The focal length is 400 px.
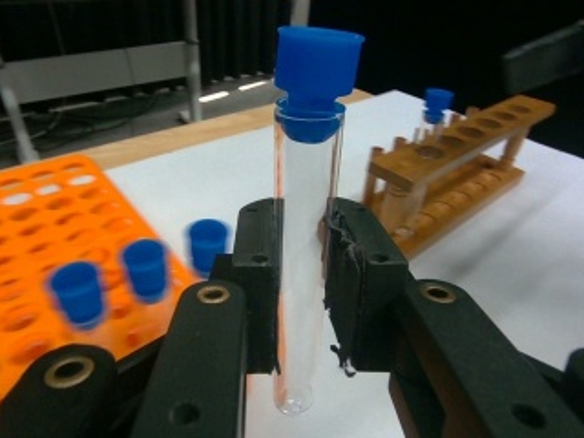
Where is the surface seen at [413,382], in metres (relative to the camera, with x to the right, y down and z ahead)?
(0.022, 0.029, 0.073)

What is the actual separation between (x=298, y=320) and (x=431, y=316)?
3.3 centimetres

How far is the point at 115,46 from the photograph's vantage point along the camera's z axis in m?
1.821

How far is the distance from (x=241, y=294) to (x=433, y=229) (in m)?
0.291

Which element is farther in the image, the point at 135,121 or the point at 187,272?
the point at 135,121

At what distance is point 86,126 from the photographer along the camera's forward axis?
1839mm

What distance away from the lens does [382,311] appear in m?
0.077

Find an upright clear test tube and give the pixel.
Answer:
(307, 183)

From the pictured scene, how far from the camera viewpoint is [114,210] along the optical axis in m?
0.261

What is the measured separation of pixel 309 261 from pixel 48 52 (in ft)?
6.556

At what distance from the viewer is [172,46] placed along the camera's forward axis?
167.4 centimetres

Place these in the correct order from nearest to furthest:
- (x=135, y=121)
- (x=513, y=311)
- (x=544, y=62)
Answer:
(x=544, y=62) → (x=513, y=311) → (x=135, y=121)

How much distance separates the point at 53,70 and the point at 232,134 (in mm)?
1305

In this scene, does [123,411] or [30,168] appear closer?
[123,411]

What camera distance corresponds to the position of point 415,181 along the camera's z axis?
251mm

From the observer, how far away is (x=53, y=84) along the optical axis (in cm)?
146.6

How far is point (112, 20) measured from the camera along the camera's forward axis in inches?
68.93

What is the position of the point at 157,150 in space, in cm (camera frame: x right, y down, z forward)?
(-16.4, -8.3, 47.3)
